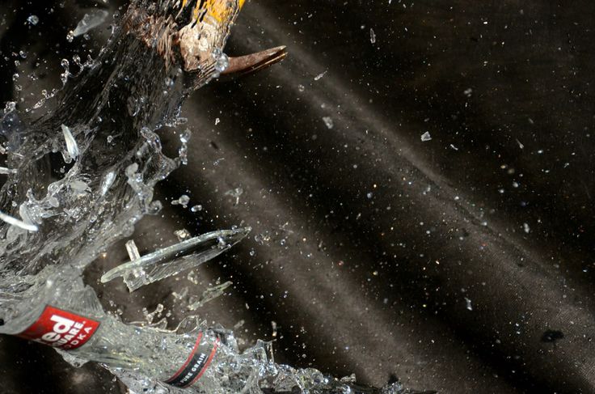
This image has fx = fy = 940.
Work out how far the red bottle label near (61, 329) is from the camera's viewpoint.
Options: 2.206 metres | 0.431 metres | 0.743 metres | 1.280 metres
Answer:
0.743 metres
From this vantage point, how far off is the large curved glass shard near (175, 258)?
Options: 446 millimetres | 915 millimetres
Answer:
915 millimetres
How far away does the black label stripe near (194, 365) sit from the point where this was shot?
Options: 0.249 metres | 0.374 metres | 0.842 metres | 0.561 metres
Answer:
0.842 metres
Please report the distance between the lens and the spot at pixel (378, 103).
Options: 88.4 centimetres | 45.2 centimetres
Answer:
88.4 centimetres
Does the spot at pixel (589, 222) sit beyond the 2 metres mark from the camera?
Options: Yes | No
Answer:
No
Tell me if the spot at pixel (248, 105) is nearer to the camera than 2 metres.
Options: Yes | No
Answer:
Yes
